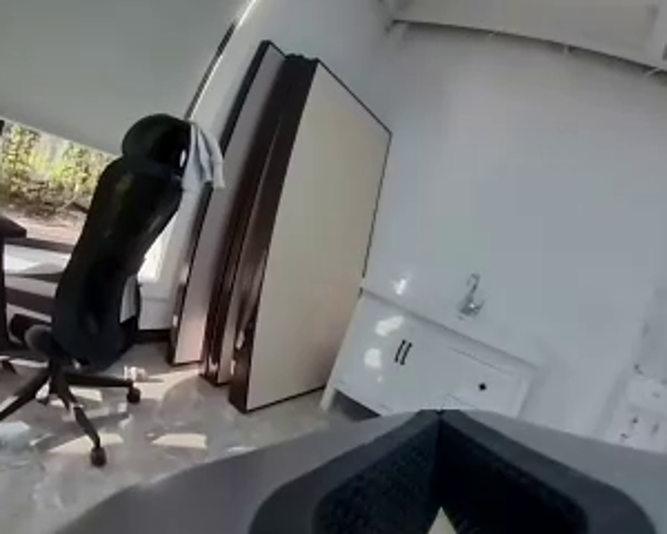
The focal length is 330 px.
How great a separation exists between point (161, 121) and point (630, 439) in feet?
7.33

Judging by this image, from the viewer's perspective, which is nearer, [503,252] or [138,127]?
[138,127]

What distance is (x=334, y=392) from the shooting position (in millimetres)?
1932

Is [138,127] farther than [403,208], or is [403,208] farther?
[403,208]

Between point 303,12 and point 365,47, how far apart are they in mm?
640

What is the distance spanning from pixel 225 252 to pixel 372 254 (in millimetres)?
1007

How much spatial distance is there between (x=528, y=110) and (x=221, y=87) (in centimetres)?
190.6

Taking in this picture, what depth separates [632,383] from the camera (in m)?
1.09

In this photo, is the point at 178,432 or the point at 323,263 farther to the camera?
the point at 323,263

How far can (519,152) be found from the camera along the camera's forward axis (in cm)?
186.4

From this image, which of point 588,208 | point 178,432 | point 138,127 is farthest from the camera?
point 588,208

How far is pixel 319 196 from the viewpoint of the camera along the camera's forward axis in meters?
1.90

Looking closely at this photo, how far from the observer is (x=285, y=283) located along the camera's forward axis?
1802 millimetres

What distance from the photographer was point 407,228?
2.26 metres

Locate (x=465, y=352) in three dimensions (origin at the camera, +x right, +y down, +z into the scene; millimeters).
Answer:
(627, 430, 1528)

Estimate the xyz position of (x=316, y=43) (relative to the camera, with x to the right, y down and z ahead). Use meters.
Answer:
(-0.184, -1.490, 2.063)

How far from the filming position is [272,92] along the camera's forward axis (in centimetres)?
181.9

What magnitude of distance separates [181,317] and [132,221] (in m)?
0.91

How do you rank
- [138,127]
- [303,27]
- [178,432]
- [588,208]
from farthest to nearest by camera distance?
[303,27] → [588,208] → [178,432] → [138,127]

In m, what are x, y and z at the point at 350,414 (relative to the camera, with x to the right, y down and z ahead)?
(0.071, 0.894, 1.981)

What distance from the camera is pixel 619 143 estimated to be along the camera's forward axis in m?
1.50

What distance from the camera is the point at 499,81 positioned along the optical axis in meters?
1.97

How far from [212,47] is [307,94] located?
68.6 cm
